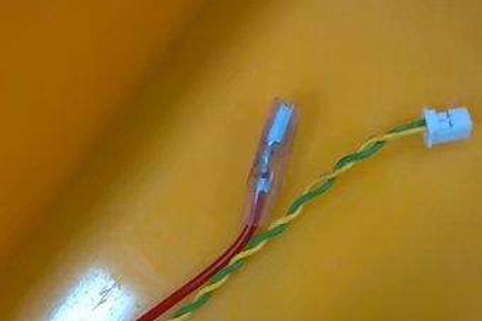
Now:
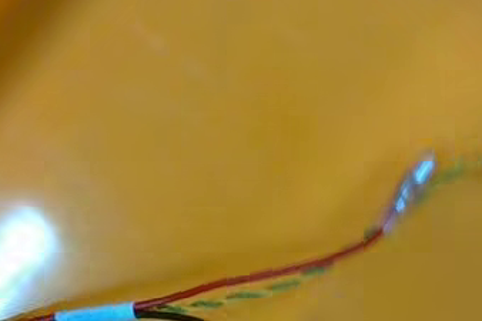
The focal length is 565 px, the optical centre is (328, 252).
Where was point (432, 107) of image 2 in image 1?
out of view
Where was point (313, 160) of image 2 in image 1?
out of view
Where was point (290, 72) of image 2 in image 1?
out of view
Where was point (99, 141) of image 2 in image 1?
out of view
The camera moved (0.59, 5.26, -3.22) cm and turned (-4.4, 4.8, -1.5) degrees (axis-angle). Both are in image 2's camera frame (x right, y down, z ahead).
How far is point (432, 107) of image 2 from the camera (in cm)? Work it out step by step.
In image 1: out of view, so can't triangulate
Estimated depth ≈ 14.9 cm
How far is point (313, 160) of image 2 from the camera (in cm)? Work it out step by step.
In image 1: out of view, so can't triangulate
Estimated depth ≈ 15.0 cm
